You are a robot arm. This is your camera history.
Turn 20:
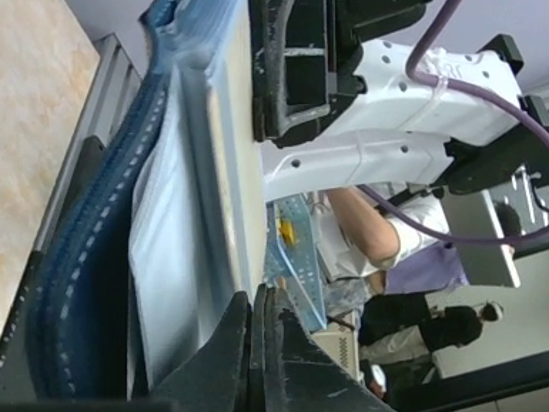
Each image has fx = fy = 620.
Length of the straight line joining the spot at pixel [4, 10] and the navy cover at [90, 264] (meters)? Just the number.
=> 0.533
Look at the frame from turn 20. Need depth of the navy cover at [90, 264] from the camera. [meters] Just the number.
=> 0.088
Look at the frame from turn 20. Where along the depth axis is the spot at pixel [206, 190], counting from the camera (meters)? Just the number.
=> 0.130
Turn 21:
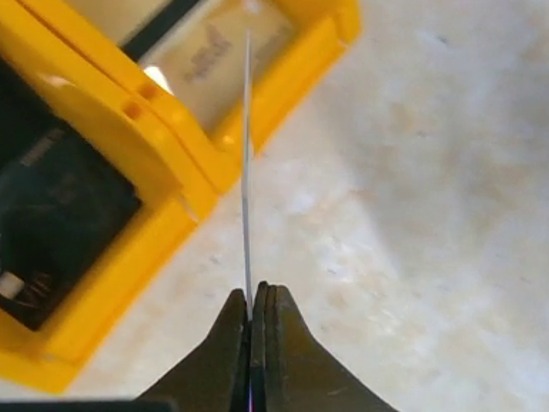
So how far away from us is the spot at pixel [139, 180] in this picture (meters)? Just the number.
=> 0.305
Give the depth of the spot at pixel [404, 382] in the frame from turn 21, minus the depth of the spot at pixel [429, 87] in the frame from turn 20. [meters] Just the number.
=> -0.084
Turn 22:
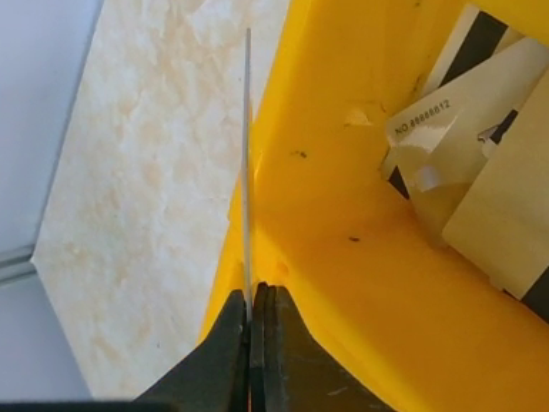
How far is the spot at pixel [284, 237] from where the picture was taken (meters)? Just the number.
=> 0.219
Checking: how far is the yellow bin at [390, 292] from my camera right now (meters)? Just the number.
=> 0.208
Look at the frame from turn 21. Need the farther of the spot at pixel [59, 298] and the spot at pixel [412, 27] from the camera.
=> spot at pixel [412, 27]
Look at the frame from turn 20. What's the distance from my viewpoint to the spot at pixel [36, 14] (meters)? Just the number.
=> 0.595
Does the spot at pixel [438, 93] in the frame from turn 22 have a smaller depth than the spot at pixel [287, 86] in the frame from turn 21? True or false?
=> true
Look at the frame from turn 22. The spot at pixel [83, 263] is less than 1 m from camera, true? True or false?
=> true
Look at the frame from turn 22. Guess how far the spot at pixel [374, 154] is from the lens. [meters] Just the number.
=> 0.245
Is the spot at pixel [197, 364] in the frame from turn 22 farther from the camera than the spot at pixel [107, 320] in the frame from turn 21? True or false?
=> false
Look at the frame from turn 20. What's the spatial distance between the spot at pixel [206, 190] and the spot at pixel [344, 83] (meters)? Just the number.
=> 0.276
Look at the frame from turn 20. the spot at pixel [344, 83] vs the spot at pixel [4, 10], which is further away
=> spot at pixel [4, 10]
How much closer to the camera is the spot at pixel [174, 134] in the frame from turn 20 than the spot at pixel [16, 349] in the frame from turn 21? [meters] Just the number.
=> 0.137
